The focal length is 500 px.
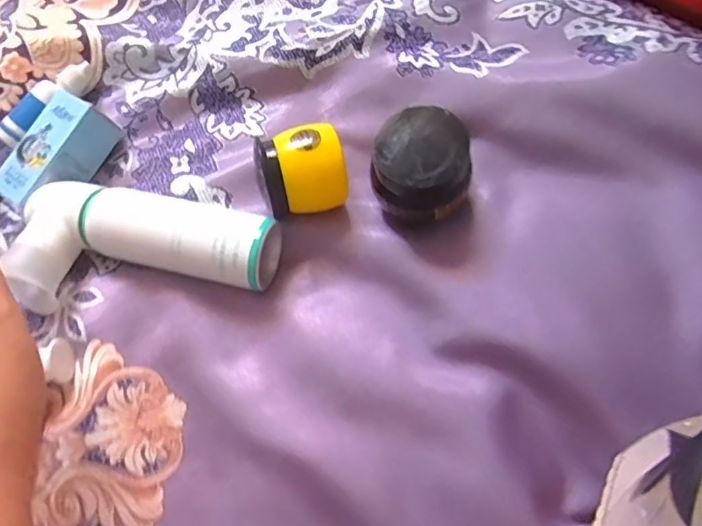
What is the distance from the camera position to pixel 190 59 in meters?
0.310

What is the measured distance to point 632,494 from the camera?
0.211m

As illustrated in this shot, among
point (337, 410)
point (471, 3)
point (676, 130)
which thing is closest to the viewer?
point (337, 410)

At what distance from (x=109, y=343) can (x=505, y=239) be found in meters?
0.221

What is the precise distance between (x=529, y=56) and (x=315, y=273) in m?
0.185

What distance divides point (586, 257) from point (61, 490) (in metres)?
0.295

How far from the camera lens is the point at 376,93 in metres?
0.298

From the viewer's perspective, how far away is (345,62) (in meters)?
0.303

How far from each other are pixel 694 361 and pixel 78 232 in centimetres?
32.6

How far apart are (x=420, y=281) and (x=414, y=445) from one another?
0.264 ft

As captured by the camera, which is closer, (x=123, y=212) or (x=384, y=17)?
(x=123, y=212)

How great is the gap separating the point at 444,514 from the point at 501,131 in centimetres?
20.4

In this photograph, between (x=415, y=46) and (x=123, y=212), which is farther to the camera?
(x=415, y=46)

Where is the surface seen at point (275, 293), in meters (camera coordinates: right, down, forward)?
(-0.041, 0.016, 0.271)

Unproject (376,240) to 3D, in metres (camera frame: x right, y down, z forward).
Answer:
(0.014, -0.012, 0.276)

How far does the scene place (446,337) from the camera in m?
0.258

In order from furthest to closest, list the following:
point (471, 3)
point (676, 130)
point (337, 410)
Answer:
point (471, 3) → point (676, 130) → point (337, 410)

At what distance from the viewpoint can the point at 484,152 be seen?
11.40 inches

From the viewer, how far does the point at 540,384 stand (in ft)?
0.824

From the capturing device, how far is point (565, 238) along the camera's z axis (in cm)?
27.8

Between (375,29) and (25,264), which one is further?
(375,29)

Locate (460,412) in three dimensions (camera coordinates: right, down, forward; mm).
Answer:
(53, 72, 246)

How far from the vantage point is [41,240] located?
10.11 inches
